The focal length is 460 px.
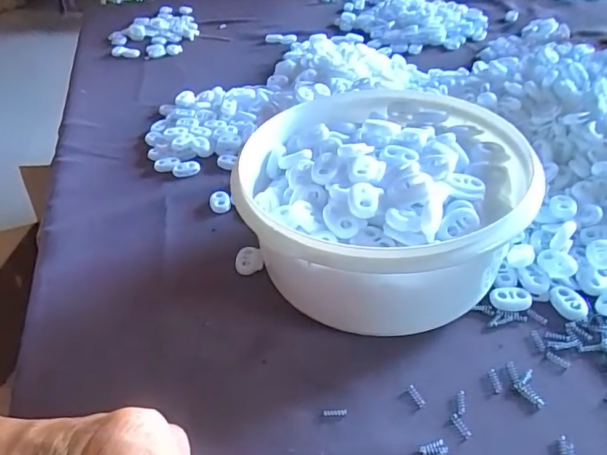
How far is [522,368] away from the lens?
0.237 metres

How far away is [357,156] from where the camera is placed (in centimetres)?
25.8

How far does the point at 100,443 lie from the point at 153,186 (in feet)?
0.895

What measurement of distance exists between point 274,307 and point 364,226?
0.081 metres

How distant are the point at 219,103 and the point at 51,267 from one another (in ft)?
0.718

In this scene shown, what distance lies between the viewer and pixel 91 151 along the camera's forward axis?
435 millimetres

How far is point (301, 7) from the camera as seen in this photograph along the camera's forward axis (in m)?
0.725

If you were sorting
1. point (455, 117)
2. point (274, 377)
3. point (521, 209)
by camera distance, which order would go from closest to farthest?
point (521, 209) < point (274, 377) < point (455, 117)

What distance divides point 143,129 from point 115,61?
0.705 feet

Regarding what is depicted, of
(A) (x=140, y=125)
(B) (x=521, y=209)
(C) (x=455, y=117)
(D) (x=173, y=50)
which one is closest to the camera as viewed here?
(B) (x=521, y=209)

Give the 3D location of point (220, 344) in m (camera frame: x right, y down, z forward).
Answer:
(-0.047, 0.066, 0.261)

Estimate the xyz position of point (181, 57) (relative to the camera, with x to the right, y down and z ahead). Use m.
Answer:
(-0.161, -0.225, 0.615)

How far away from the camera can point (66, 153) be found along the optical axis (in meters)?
0.431

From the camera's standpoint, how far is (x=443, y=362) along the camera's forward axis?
0.243 meters

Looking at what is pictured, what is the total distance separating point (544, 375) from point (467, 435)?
0.177 feet

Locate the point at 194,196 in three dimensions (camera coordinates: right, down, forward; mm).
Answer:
(-87, -24, 368)

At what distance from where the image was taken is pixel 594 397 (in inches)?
8.76

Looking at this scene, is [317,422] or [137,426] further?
[317,422]

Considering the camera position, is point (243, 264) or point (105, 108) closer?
point (243, 264)

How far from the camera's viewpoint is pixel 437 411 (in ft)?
0.735

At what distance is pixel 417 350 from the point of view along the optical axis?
0.250m

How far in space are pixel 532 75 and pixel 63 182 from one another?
39.8cm

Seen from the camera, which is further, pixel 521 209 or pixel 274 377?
pixel 274 377
